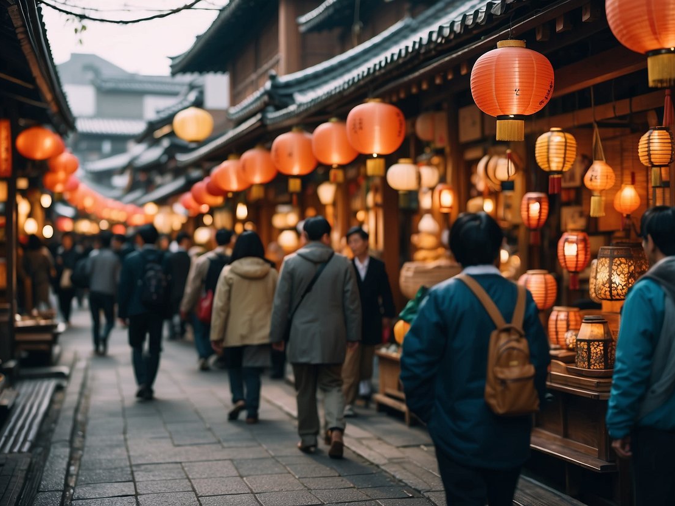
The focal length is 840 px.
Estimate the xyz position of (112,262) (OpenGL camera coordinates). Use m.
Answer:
(-4.96, -0.21, -18.60)

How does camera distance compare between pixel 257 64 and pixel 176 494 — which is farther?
pixel 257 64

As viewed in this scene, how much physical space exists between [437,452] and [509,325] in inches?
34.5

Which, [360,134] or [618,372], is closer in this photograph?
[618,372]

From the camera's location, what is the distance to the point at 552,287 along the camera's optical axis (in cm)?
895

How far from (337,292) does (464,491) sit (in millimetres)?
4437

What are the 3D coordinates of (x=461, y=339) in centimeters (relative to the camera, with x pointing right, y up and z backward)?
(69, -48, -466)

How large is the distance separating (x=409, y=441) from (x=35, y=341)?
7.84 metres

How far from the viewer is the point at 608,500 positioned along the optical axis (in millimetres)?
6894

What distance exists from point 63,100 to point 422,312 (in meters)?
9.93

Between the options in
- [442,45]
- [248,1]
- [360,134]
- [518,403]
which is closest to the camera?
[518,403]

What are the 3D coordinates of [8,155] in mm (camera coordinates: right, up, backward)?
(-4975, 1476, -12719)

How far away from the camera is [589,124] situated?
9.69m

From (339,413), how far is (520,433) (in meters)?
4.30

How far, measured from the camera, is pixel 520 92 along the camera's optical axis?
676 centimetres

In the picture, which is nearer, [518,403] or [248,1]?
[518,403]

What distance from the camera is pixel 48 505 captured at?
6.94 m

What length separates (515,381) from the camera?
449cm

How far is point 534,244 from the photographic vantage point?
937 centimetres

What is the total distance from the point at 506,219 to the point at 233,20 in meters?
14.6

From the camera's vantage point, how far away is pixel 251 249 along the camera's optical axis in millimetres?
10577

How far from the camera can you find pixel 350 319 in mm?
8953

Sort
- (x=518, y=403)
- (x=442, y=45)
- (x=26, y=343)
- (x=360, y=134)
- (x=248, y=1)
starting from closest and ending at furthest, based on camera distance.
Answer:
(x=518, y=403) → (x=442, y=45) → (x=360, y=134) → (x=26, y=343) → (x=248, y=1)
